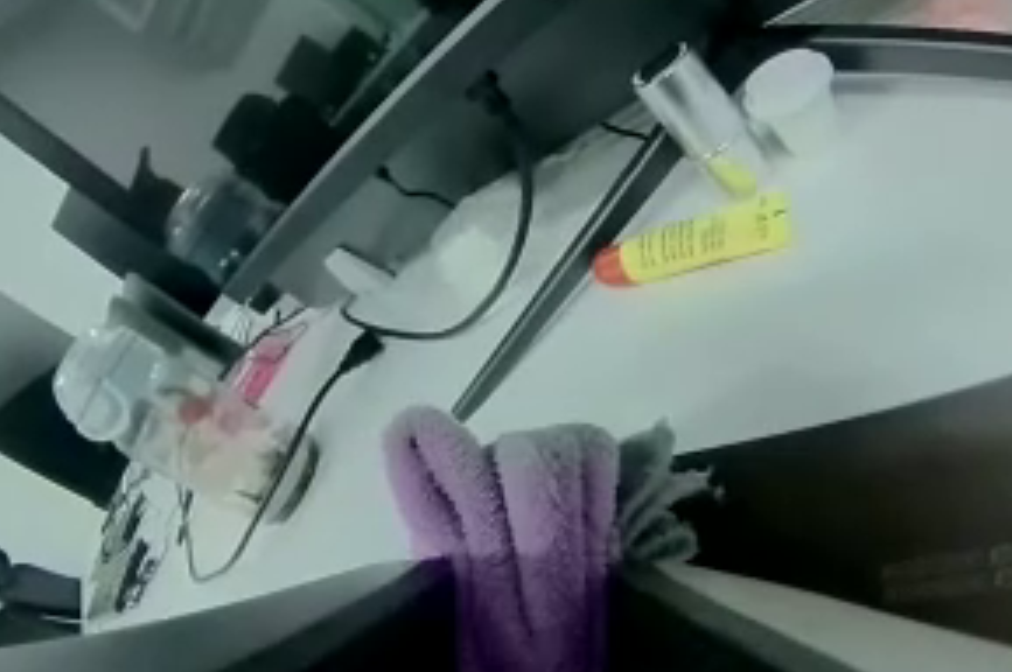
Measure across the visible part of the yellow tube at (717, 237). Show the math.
Physical size ≈ 7.9 cm
Edges: (593, 269), (789, 219)
Apparent size = √((789 - 593)² + (269 - 219)²) = 202 px
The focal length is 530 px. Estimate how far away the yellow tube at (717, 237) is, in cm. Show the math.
Depth = focal length × physical size / apparent size = 530 × 7.9 / 202 = 20.7 cm
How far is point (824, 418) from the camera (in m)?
0.12
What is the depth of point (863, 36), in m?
0.16
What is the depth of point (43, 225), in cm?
186.1
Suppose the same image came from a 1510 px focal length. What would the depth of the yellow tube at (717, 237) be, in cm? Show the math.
Depth = focal length × physical size / apparent size = 1510 × 7.9 / 202 = 59.1 cm
